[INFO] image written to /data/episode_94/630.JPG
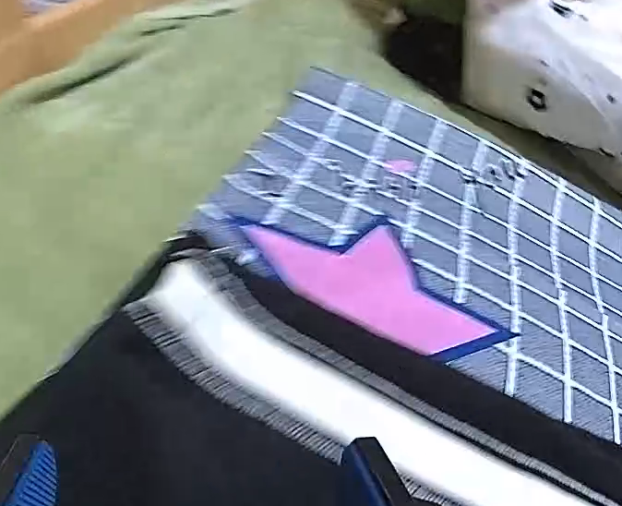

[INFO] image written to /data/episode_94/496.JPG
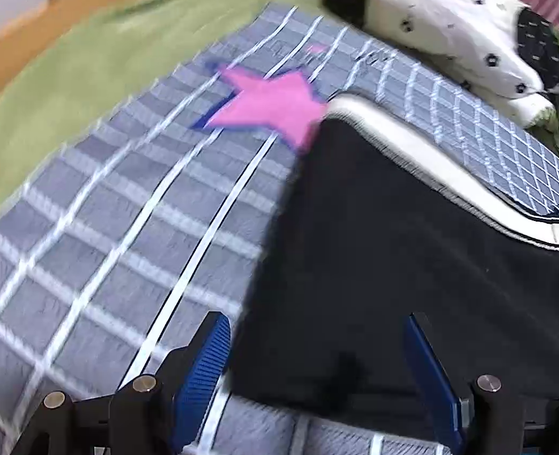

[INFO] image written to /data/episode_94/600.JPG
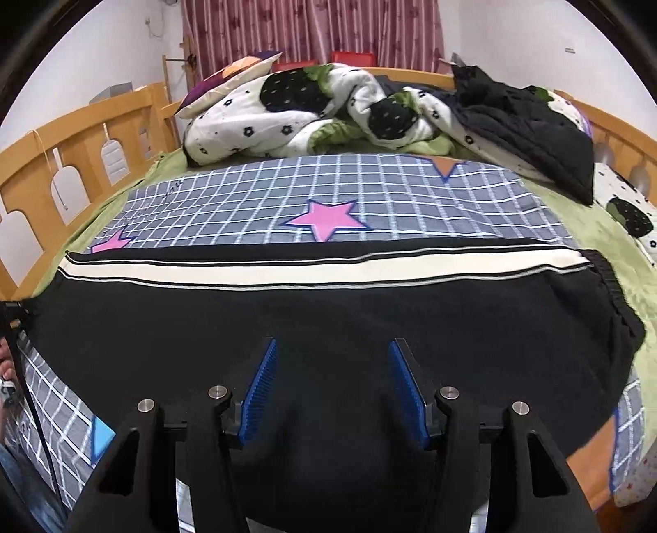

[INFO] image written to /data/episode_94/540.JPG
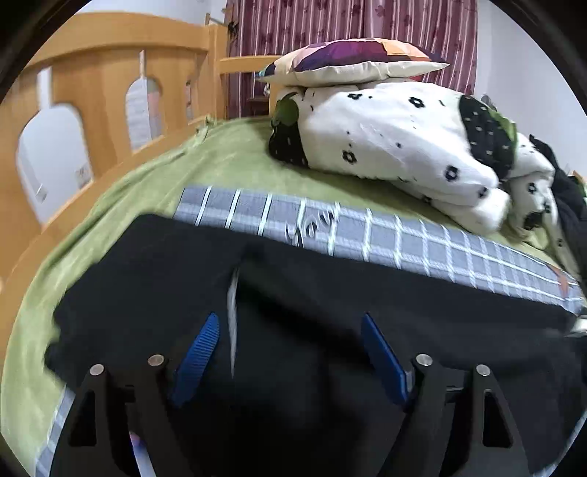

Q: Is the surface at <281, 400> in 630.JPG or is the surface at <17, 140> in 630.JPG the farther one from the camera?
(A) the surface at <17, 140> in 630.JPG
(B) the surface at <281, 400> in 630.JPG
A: (A) the surface at <17, 140> in 630.JPG
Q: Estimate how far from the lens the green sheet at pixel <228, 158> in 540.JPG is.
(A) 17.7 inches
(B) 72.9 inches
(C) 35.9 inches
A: (A) 17.7 inches
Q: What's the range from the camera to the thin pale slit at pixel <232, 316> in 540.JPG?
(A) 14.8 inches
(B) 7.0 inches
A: (B) 7.0 inches
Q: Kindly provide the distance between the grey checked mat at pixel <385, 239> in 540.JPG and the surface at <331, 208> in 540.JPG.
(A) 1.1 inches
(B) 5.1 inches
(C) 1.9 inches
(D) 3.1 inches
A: (D) 3.1 inches
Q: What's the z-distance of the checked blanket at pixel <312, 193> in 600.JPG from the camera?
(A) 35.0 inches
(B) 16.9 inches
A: (B) 16.9 inches
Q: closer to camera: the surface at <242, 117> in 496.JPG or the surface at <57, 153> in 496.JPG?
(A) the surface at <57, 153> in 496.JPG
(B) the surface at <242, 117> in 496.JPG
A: (A) the surface at <57, 153> in 496.JPG
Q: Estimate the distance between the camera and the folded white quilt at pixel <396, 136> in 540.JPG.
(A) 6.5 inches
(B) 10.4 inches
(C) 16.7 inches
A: (B) 10.4 inches
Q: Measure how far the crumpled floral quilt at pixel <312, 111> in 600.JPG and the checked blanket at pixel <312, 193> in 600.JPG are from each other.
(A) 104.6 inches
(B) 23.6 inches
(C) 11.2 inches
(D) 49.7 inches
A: (C) 11.2 inches
